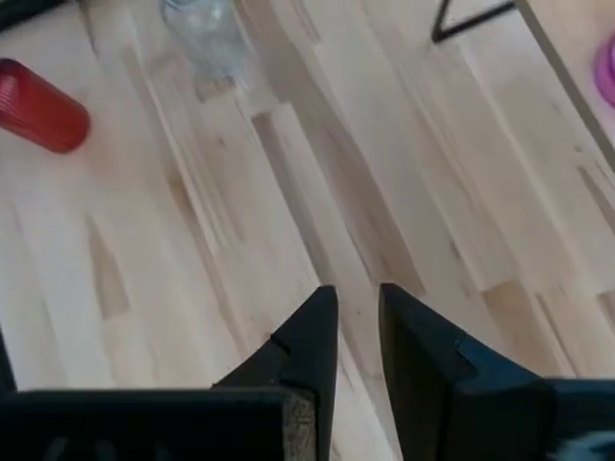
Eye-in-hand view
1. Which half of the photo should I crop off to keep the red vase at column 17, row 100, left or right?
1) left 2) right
2
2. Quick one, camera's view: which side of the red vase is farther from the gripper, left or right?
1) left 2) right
1
